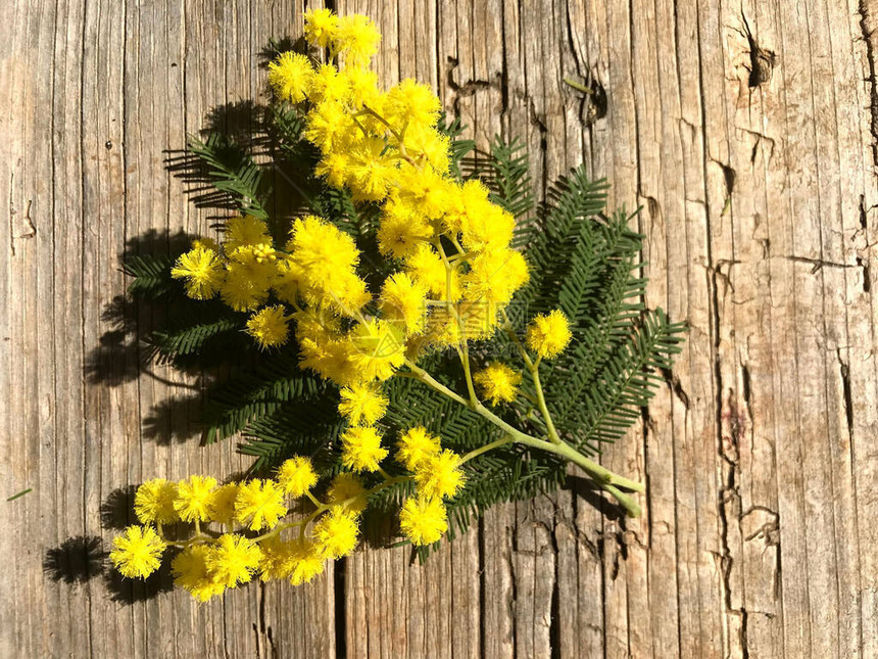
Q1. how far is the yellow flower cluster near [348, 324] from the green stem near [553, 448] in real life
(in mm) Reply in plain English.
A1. As the crow flies, the green stem near [553, 448] to the yellow flower cluster near [348, 324] is 46 mm.

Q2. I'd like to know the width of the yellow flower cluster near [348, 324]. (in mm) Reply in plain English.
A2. For the yellow flower cluster near [348, 324], the width is 66 mm.

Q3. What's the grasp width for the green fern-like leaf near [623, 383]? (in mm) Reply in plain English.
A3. Side to side, the width of the green fern-like leaf near [623, 383] is about 11 mm.

